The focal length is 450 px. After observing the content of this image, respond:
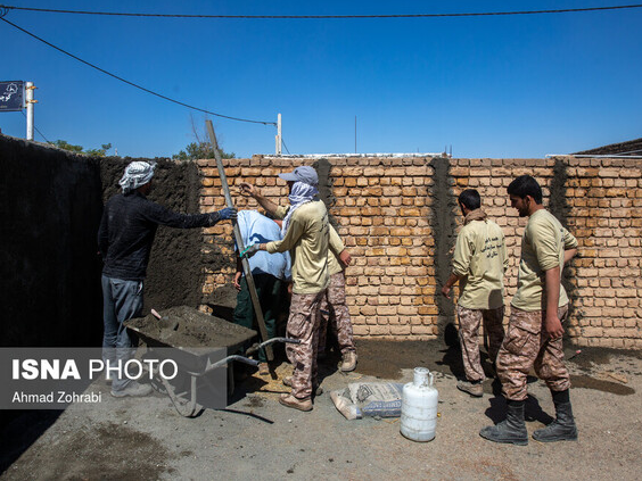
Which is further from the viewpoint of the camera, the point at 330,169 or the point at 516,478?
the point at 330,169

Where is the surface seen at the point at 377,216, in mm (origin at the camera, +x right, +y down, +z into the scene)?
(723, -307, 5766)

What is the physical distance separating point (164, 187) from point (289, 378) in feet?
9.51

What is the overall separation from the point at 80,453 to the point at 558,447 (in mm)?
3495

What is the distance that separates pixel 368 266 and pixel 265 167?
1.81 metres

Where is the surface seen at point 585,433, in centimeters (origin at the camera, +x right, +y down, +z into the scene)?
(212, 155, 356)

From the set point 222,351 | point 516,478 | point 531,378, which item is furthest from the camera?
point 531,378

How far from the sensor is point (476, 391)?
423cm

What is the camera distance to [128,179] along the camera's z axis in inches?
159

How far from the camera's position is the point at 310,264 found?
3.90m

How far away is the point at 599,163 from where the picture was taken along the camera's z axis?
223 inches

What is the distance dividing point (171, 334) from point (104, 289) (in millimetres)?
747

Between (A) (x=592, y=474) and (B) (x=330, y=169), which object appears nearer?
(A) (x=592, y=474)

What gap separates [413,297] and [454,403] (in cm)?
178

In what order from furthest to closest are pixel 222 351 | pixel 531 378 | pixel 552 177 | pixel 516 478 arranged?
pixel 552 177
pixel 531 378
pixel 222 351
pixel 516 478

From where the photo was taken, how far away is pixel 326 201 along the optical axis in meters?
5.75

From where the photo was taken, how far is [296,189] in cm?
396

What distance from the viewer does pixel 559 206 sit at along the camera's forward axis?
222 inches

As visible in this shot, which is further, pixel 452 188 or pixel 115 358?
pixel 452 188

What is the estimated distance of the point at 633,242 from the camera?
18.4 ft

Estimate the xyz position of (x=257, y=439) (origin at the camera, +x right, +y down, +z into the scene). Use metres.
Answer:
(-0.48, 1.53, 3.49)

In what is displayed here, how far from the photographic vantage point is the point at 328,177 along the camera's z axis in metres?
5.75

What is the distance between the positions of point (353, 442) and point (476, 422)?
1.11 metres
